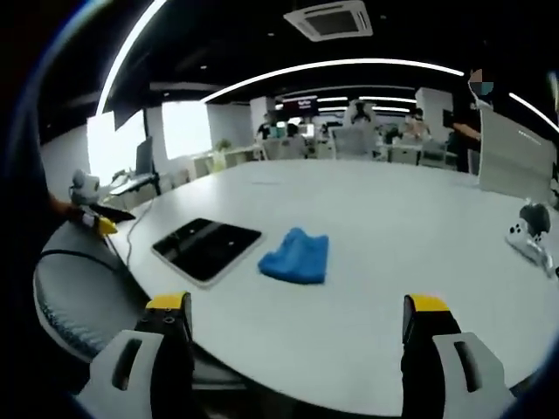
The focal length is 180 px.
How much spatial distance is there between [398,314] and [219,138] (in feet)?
19.766

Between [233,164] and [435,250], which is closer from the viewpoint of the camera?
[435,250]

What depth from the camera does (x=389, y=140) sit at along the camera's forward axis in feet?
8.850

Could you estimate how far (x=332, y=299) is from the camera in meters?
0.201

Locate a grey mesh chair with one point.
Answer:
[79,297]

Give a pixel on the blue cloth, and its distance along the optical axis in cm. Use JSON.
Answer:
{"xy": [296, 256], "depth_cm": 26.5}

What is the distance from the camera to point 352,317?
6.80 inches

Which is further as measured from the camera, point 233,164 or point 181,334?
point 233,164

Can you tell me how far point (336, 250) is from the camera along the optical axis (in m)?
0.291

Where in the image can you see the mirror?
(207, 248)

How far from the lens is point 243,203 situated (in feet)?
1.750

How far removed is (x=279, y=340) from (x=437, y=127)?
4370 mm

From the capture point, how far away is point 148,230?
429mm

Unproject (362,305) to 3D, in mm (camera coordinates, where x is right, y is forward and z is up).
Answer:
(85, 185, -108)

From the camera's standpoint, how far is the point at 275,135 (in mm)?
3818

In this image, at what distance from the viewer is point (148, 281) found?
236mm

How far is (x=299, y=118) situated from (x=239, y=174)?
2539 millimetres

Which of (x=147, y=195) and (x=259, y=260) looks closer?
(x=259, y=260)

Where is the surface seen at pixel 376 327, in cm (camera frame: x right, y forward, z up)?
(9.3, 15.3, -12.2)

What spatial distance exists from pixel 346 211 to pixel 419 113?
4069 millimetres
